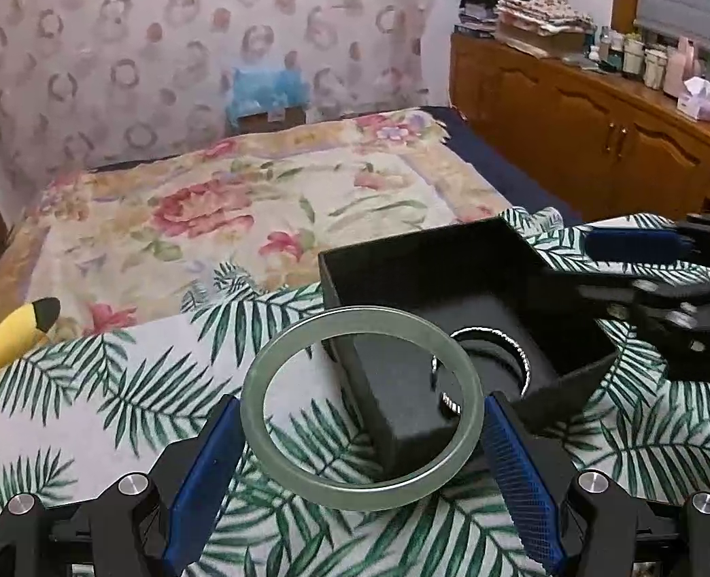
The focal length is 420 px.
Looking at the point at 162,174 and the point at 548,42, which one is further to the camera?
the point at 548,42

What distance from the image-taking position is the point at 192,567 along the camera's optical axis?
161 millimetres

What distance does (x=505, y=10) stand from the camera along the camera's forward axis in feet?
4.634

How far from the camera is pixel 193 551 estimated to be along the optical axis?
0.229 feet

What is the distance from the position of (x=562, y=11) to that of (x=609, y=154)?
0.674 meters

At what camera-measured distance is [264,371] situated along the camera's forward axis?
0.126 m

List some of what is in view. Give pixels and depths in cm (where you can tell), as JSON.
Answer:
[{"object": "black box", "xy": [453, 307], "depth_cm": 28.6}, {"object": "jade bangle", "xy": [362, 407]}]

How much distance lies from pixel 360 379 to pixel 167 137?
1959mm

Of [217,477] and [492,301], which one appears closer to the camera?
[217,477]

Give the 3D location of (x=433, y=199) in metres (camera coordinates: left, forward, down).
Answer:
(-0.183, 0.954, -0.208)

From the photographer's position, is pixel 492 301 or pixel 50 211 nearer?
pixel 492 301

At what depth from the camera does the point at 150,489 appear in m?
0.071

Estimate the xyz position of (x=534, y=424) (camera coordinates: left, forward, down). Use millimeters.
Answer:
(-96, 201, 73)

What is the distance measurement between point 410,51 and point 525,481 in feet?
7.083

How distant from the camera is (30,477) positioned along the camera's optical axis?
18.6 centimetres

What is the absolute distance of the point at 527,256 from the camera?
248 millimetres

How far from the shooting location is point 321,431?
0.729ft

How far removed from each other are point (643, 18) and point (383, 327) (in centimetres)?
202.6
